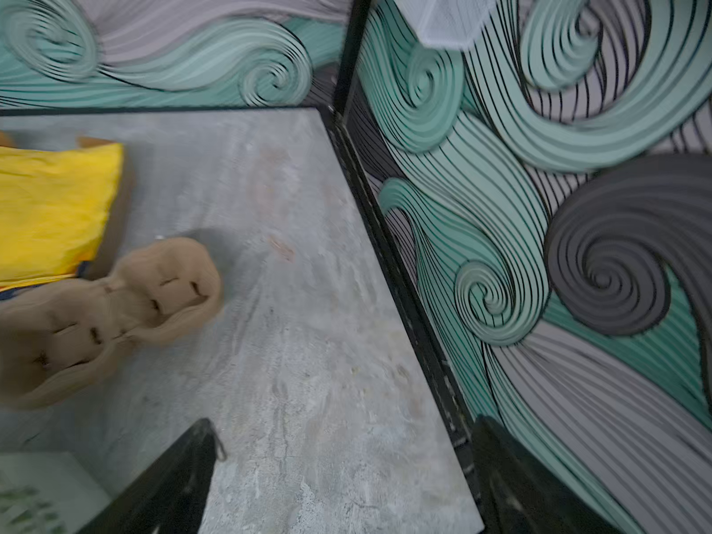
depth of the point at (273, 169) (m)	0.541
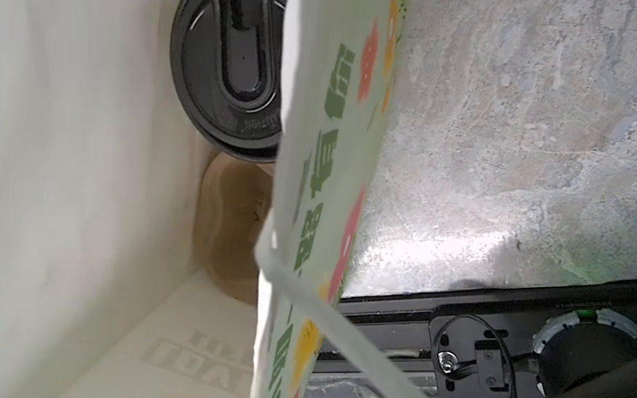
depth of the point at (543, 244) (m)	0.331
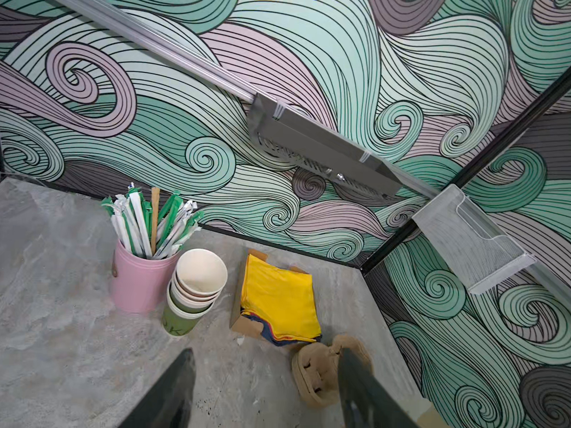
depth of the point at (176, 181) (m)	0.643
